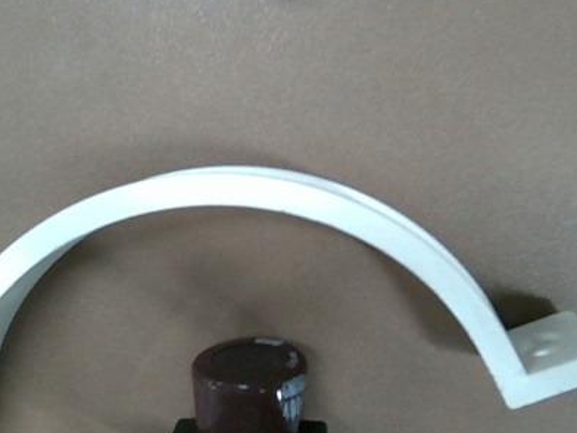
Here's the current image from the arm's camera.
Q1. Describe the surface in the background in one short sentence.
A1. It is a plain, brownish-grey surface with a slightly grainy look.

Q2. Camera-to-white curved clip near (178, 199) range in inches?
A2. 5.1 in

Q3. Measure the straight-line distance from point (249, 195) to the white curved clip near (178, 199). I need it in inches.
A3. 0.6 in

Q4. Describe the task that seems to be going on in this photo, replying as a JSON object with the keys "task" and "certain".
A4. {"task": "possibly approaching or handling a white curved bracket-like part", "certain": false}

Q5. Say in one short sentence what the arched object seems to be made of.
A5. It seems to be made of white plastic.

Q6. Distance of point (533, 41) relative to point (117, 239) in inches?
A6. 4.6 in

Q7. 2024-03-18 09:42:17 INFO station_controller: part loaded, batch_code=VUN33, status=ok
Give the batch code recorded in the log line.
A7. VUN33

